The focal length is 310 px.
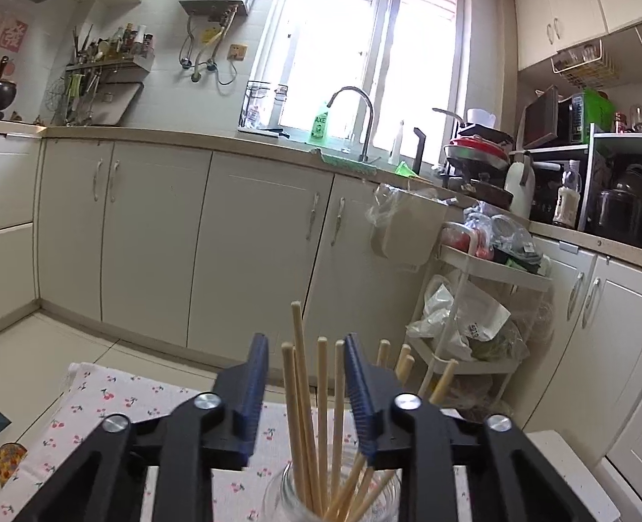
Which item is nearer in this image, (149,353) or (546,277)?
(546,277)

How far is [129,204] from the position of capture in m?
0.87

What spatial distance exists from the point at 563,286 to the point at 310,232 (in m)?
0.82

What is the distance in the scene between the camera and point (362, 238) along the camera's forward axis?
92.1 centimetres

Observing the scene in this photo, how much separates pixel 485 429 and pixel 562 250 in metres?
1.03

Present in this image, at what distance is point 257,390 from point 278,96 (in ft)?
5.19

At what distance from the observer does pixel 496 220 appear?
2.590 feet

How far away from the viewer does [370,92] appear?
144.6cm

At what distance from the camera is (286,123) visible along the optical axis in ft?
4.77

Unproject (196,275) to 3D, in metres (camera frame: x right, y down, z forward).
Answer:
(-0.396, 0.046, 0.938)

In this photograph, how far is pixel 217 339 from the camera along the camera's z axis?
998mm

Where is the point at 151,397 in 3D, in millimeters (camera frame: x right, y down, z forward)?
(-192, 156, 292)

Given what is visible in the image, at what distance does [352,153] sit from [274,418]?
51.18 inches

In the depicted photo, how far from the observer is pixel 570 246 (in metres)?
0.74

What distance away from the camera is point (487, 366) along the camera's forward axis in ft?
2.56

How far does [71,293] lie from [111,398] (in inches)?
39.01

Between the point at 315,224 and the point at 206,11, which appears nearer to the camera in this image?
the point at 315,224

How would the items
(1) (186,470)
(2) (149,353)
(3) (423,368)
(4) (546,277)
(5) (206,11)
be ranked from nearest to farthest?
(1) (186,470), (4) (546,277), (3) (423,368), (2) (149,353), (5) (206,11)

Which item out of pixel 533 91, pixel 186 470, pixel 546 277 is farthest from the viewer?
pixel 533 91

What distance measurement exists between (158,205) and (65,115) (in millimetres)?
1006

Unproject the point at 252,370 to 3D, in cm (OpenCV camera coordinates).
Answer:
(-2.2, 3.6, 9.5)

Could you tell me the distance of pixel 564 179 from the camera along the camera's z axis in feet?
2.74

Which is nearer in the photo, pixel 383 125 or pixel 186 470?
pixel 186 470
